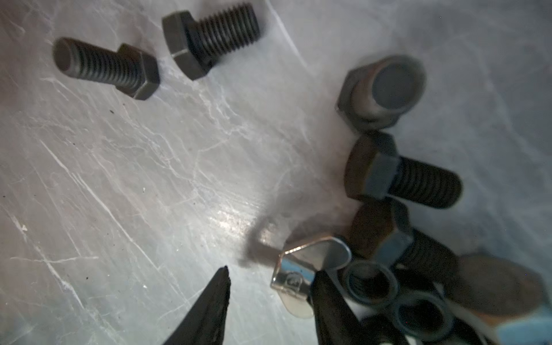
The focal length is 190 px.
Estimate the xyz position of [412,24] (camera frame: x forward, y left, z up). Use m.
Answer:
(0.067, -0.050, 0.047)

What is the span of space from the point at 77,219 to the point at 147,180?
0.267 feet

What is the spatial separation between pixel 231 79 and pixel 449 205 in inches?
3.77

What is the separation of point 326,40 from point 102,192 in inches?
6.30

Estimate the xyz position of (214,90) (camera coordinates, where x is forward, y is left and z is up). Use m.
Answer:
(0.093, 0.027, 0.035)

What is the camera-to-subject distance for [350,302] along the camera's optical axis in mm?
94

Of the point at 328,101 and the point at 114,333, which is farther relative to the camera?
the point at 114,333

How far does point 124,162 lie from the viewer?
4.73 inches

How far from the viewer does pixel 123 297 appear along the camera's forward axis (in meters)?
0.148

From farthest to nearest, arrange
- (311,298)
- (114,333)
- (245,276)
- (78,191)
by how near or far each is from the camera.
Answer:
(114,333) → (78,191) → (245,276) → (311,298)

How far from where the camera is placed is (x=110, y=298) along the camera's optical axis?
6.05 inches

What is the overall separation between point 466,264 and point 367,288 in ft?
0.119

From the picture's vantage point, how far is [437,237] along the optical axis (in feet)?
0.255

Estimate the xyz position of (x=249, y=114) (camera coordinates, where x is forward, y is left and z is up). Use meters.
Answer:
(0.091, 0.010, 0.023)

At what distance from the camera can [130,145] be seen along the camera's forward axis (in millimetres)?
116

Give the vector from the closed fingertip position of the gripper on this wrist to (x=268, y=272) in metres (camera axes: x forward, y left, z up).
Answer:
(0.010, 0.000, -0.003)

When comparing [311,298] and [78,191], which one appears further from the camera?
[78,191]

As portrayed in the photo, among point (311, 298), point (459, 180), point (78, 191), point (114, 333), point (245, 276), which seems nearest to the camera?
point (459, 180)

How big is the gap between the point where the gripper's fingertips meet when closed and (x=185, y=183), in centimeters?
6.4

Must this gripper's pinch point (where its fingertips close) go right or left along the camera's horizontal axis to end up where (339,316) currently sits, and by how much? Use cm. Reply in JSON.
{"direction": "right", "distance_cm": 2.4}

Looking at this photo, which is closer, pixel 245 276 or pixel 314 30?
pixel 314 30

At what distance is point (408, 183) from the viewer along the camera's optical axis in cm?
6.4

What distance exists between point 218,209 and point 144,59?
3.08 inches

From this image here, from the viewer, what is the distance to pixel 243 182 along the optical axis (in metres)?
0.098

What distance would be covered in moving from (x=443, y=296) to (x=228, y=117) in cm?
11.0

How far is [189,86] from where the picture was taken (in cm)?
9.7

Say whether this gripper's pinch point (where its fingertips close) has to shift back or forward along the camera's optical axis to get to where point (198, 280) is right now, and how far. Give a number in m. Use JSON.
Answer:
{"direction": "forward", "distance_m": 0.027}
